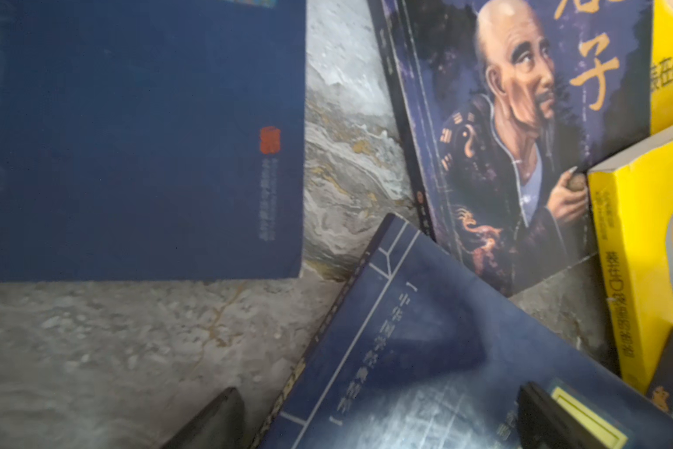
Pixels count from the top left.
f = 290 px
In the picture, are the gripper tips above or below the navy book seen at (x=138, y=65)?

The gripper tips appear below the navy book seen at (x=138, y=65) in the picture.

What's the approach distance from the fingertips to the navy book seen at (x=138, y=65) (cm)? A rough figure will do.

Close to 3 cm.

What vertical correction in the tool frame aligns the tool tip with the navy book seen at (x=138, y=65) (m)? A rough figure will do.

Move 0.09 m up.

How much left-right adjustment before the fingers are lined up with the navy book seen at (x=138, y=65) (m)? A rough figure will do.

It's 0.07 m to the left.

